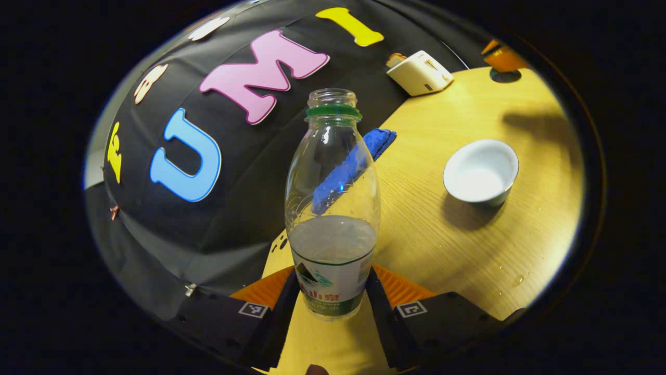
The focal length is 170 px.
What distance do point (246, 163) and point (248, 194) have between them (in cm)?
12.4

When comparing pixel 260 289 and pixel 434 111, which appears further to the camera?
pixel 434 111

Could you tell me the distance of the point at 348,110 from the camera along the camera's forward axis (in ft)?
0.270

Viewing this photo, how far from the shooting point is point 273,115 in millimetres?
429

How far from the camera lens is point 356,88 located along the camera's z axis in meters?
0.462

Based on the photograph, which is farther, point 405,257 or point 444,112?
point 444,112

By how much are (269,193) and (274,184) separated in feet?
0.140

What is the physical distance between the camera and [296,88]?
16.06 inches

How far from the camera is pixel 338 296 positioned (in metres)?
0.098

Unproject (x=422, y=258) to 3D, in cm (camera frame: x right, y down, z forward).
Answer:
(10.3, 9.2, 16.8)

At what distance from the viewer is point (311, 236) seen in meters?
0.088

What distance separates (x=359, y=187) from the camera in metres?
0.086

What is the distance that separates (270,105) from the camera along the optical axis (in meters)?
0.408

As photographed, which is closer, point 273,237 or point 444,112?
point 444,112

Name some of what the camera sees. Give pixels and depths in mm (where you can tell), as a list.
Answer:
- wooden table [432,234]: 180 mm
- clear plastic water bottle [333,208]
- open white teacup [481,171]

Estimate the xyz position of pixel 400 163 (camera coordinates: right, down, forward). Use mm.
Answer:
(141, -68, 346)

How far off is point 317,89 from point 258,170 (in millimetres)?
346

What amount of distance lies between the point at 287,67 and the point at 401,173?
0.475 metres
